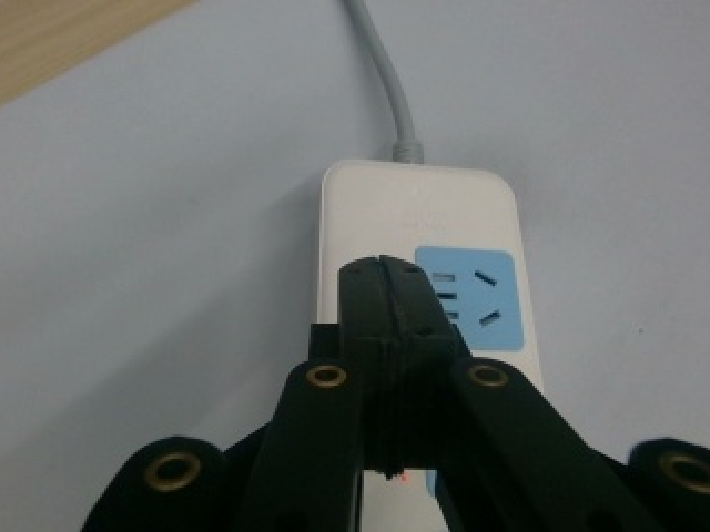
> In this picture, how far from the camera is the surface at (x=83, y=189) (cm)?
18.1 cm
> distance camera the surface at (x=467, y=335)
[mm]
152 mm
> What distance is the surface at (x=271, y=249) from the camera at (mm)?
184 mm
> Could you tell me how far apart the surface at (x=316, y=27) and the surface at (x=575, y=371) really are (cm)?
19.2 cm
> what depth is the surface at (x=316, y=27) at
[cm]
23.2 cm
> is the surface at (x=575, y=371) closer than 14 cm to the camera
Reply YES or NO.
NO
